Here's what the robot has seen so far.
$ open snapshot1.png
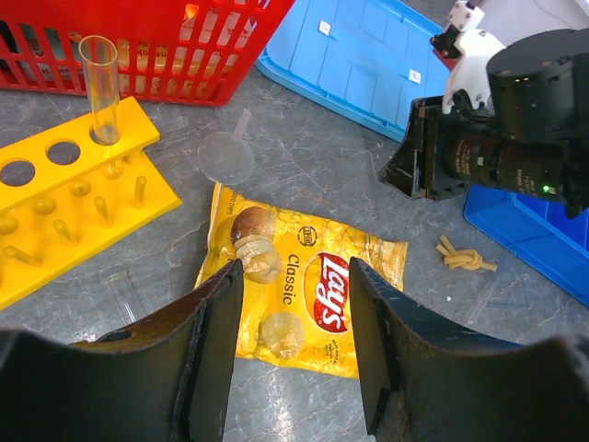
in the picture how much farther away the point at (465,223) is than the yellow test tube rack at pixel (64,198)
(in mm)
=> 201 millimeters
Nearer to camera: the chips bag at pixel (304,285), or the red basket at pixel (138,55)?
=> The red basket
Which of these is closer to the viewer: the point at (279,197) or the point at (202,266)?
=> The point at (202,266)
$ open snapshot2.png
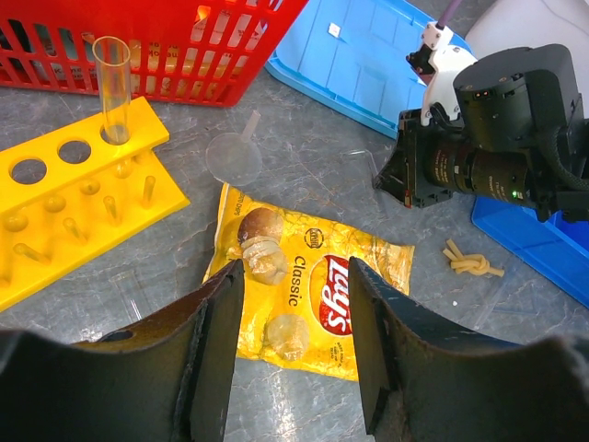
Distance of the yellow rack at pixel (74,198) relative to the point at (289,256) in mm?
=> 209 millimeters
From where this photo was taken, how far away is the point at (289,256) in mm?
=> 381 millimeters
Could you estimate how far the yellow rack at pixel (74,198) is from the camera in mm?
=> 322 millimeters
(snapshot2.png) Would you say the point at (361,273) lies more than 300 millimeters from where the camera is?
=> No
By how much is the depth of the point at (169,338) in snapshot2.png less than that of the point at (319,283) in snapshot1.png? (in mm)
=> 317 millimeters
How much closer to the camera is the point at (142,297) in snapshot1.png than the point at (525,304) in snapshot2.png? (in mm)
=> 183 millimeters
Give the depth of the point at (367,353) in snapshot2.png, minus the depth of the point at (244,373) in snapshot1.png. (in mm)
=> -246 millimeters
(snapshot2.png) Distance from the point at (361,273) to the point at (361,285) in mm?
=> 9 millimeters
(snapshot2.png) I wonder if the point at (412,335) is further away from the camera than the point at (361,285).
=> No
